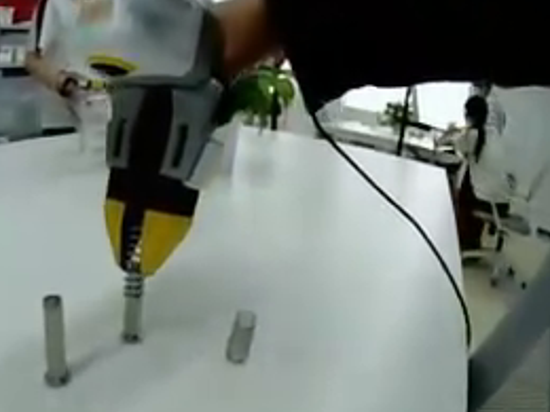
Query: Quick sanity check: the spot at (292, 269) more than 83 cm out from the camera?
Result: No
